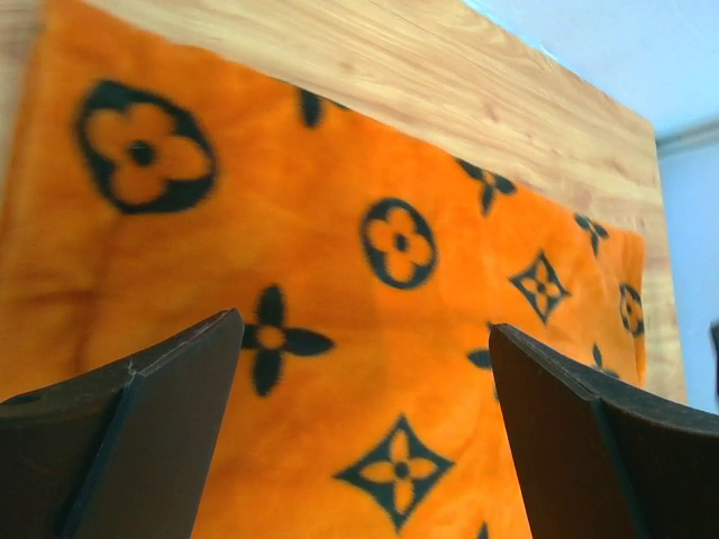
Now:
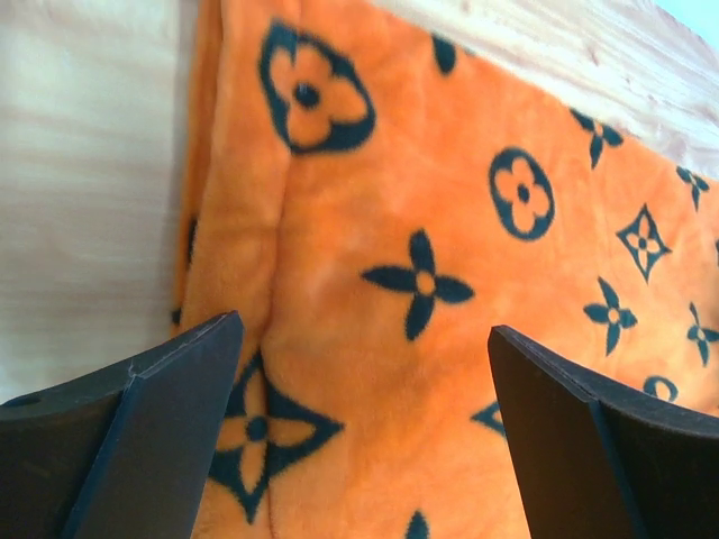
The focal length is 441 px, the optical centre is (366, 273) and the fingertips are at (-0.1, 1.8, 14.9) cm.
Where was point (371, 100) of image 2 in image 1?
[218, 156]
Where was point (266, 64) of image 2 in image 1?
[85, 125]
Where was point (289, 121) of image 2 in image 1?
[114, 181]
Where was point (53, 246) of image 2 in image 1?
out of view
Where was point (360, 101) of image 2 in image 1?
[203, 158]
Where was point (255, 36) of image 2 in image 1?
[71, 96]
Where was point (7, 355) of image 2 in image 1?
out of view
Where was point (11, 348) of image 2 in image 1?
out of view
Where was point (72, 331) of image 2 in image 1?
out of view
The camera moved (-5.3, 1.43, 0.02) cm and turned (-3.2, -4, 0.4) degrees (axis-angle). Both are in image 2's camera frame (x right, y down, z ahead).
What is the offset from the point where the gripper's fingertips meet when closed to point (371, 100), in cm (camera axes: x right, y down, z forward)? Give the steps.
Same point in image 1: (218, 156)
Lens distortion: small
With the camera's turn undone = (218, 156) rotated by (3.2, 4, -0.4) degrees = (249, 133)
Disparity in x = 249 - 371 = -122 px
Pixels from centre = 249 - 366 = -117 px
Depth = (focal length * move right - pixels from centre * move ahead) / disparity = (441 * (-5.3) - (-117) * 0.02) / (-122) = (-2337.3 - (-2.34)) / (-122) = -2334.96 / (-122) = 19.1 cm
Right of the camera = (x - centre x) * depth / focal length = (371 - 366) * 19.1 / 441 = 0.2 cm
Down from the camera = (y - centre y) * depth / focal length = (100 - 273) * 19.1 / 441 = -7.5 cm
Offset = (right, down, depth) - fingertips = (0.2, -7.5, 19.1) - (-0.1, 1.8, 14.9) = (0.3, -9.3, 4.2) cm
Between the fingers? no
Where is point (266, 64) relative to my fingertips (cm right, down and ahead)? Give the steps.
Same point in image 1: (85, 125)
Lens distortion: small
With the camera's turn undone = (85, 125) rotated by (3.2, 4, -0.4) degrees = (120, 106)
Disparity in x = 120 - 266 = -146 px
Pixels from centre = 120 - 366 = -246 px
Depth = (focal length * move right - pixels from centre * move ahead) / disparity = (441 * (-5.3) - (-246) * 0.02) / (-146) = (-2337.3 - (-4.92)) / (-146) = -2332.38 / (-146) = 16.0 cm
Right of the camera = (x - centre x) * depth / focal length = (266 - 366) * 16.0 / 441 = -3.6 cm
Down from the camera = (y - centre y) * depth / focal length = (64 - 273) * 16.0 / 441 = -7.6 cm
Offset = (right, down, depth) - fingertips = (-3.6, -7.6, 16.0) - (-0.1, 1.8, 14.9) = (-3.5, -9.4, 1.1) cm
Between the fingers? no
